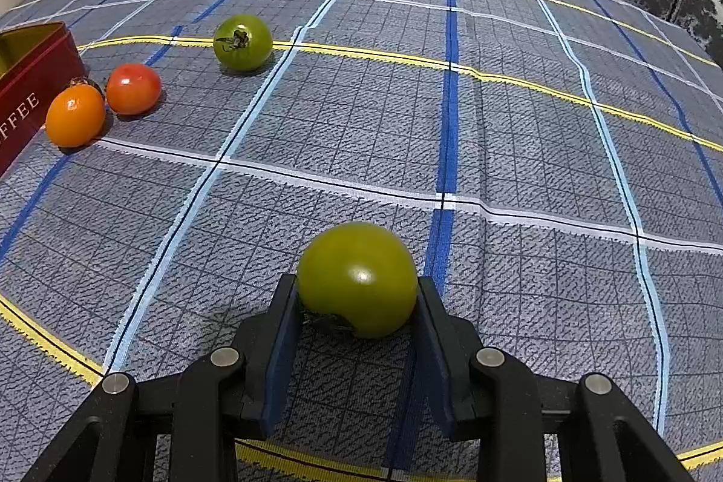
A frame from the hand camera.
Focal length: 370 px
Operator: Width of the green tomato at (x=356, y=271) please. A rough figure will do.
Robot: 4 cm
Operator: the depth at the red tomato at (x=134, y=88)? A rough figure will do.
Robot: 18 cm
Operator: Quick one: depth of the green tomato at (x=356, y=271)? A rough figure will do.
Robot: 10 cm
